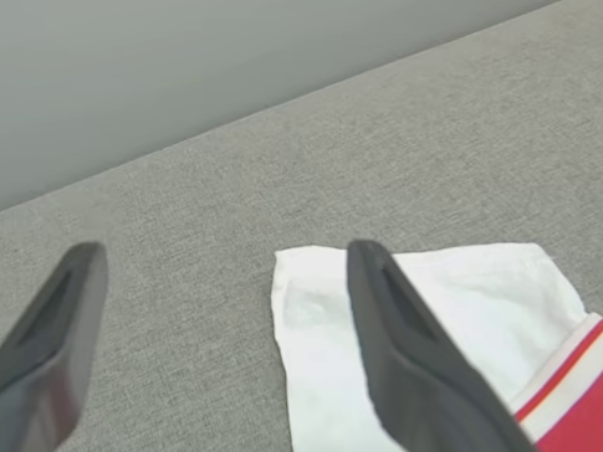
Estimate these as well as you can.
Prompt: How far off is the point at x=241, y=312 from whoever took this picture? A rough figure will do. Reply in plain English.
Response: Depth: 12 in.

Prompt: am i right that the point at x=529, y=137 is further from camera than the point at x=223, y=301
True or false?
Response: true

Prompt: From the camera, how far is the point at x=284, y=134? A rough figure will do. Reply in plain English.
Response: Maybe 16 in.

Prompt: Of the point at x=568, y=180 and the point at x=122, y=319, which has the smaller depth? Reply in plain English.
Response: The point at x=122, y=319 is the nearer one.

